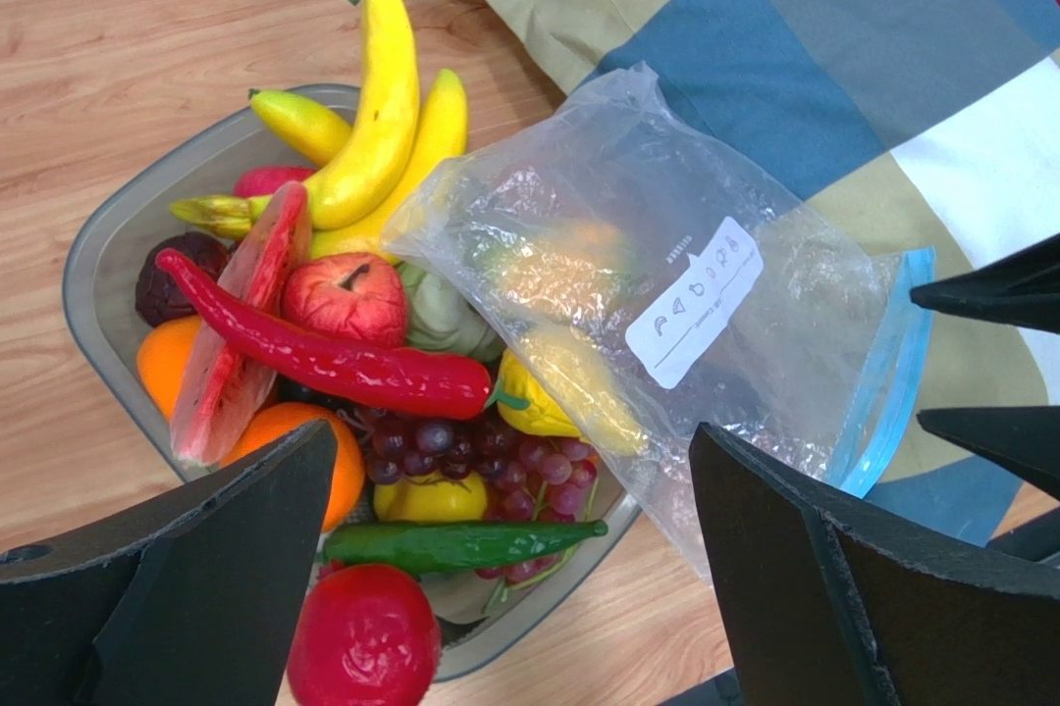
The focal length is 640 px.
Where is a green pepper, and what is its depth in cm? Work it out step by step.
Position in the image: (453, 548)
Edge pixels: (462, 522), (463, 571)
Apparent size = sqrt((463 - 462)^2 + (571 - 522)^2) = 49 px
Real size: about 2.6 cm
Distance = focal length * real size / apparent size = 640 * 2.6 / 49 = 34.0 cm
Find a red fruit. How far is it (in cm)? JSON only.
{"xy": [365, 639], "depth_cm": 28.8}
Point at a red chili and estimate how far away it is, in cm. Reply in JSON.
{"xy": [321, 356], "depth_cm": 29.8}
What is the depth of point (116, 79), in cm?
48.7
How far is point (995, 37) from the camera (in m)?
0.403
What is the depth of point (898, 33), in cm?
39.4
